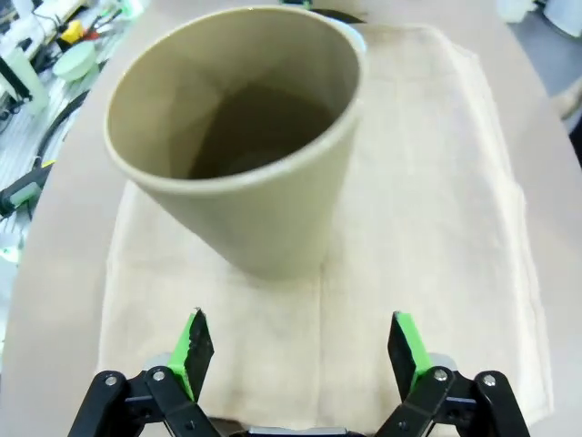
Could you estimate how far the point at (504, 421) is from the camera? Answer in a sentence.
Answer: From the lens, the point at (504, 421) is about 6.8 cm away.
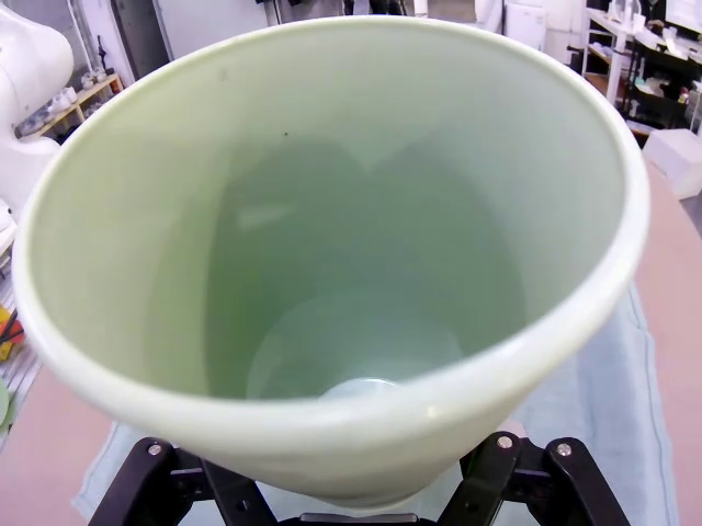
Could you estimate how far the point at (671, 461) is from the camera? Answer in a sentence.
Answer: From the lens, the point at (671, 461) is about 16.0 cm away.
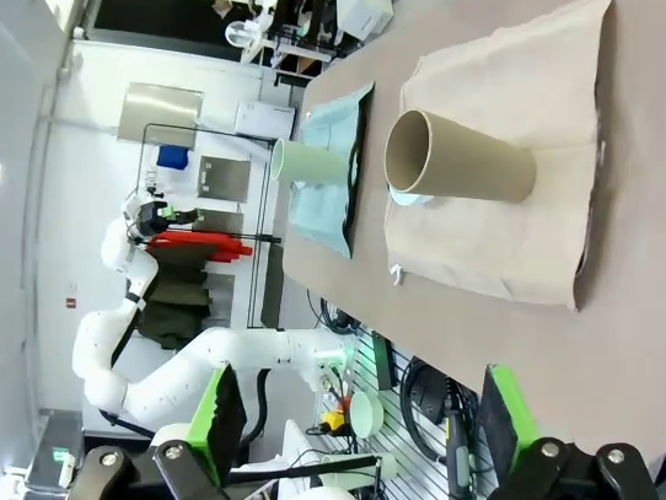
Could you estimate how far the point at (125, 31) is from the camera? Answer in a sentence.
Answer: From the lens, the point at (125, 31) is about 378.2 cm away.
